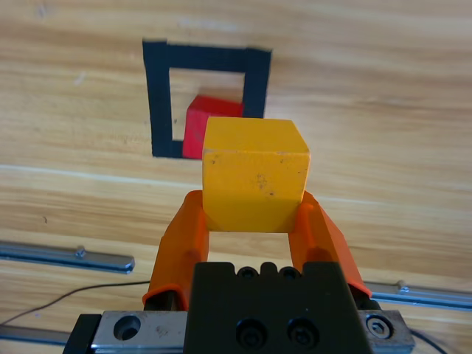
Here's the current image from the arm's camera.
the yellow cube @ 256,158 width estimate:
4 cm
depth to the red cube @ 203,107:
22 cm
range to the yellow cube @ 256,158:
12 cm
